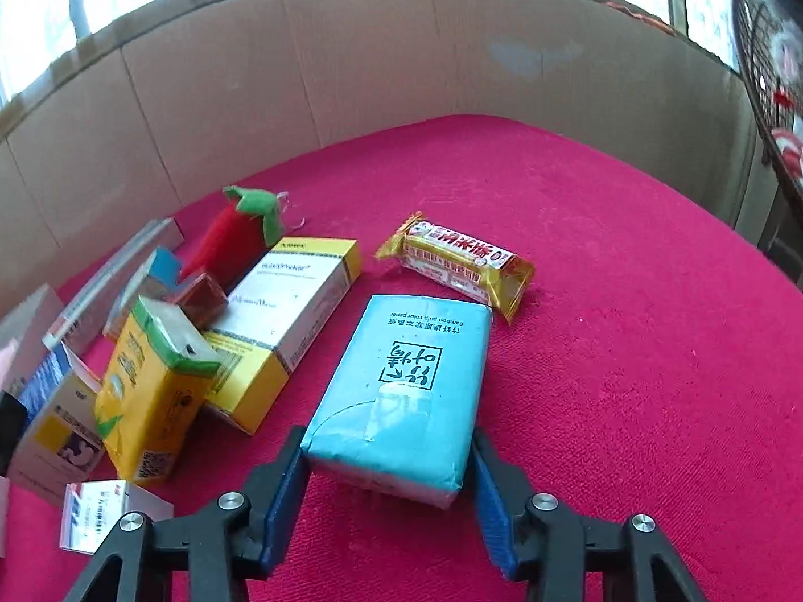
(1) For the shortest reach from an image edge to the yellow tissue pack at (160, 374), should the arm enter from the right or left edge?
a. right b. left
Solution: b. left
(2) If you edit the photo so the yellow tissue pack at (160, 374) and the teal tissue pack at (391, 425) trade places, would the teal tissue pack at (391, 425) then be on the left or right of the yellow tissue pack at (160, 374)?
a. left b. right
Solution: a. left
